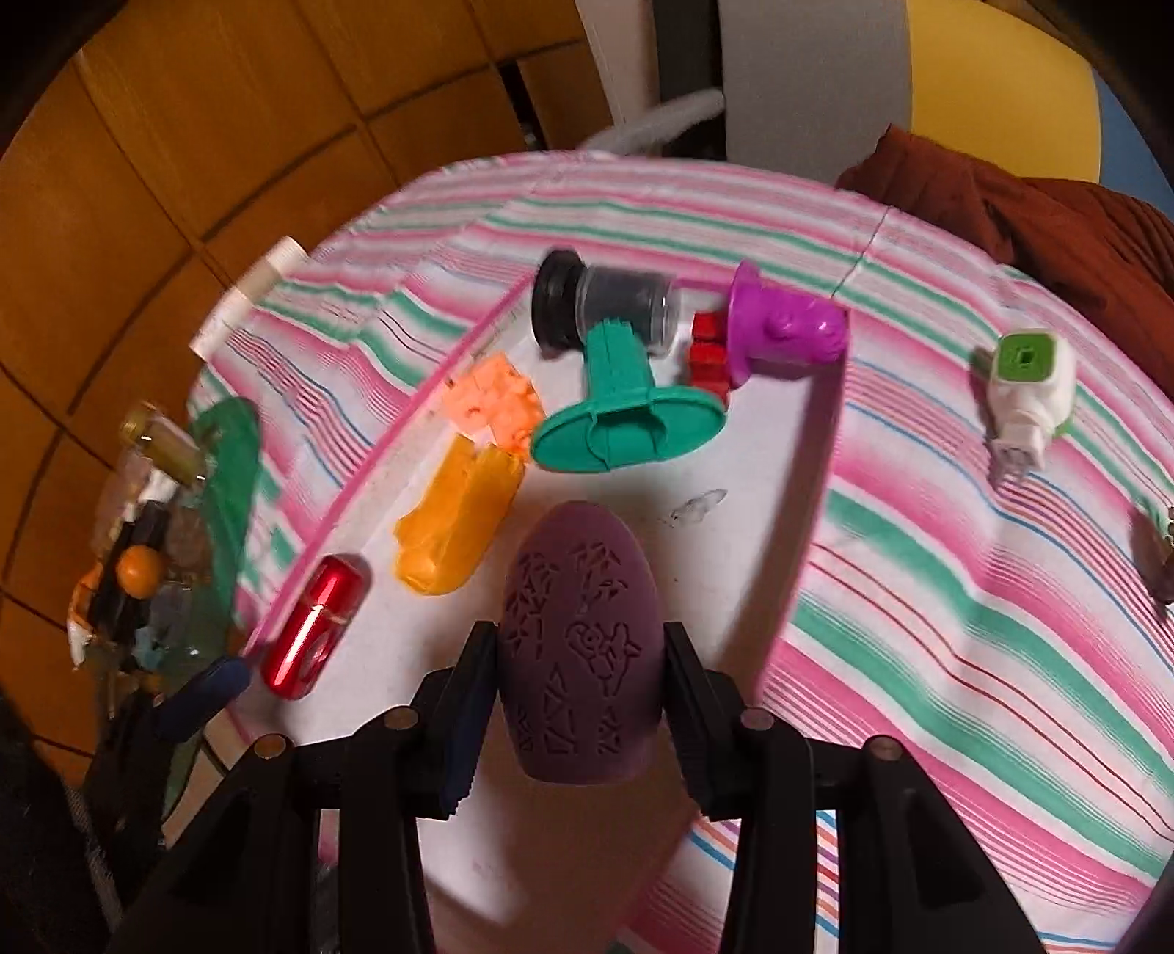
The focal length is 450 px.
* **distance from camera to the purple brush located at x=580, y=643 (millimetres):** 97
* **the purple brush located at x=580, y=643 - width (millimetres):** 38
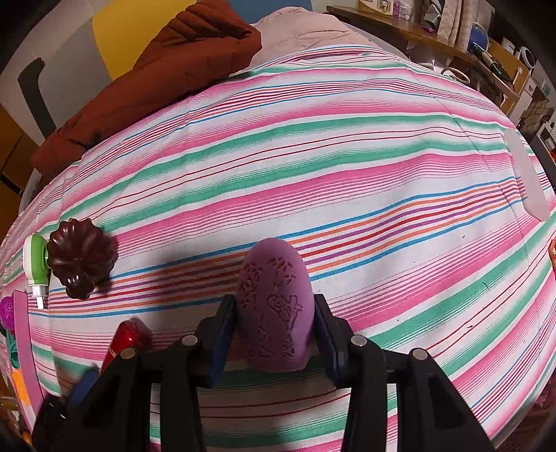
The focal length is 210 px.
* **distance from camera to the purple brush located at x=275, y=300 (millimetres):** 94
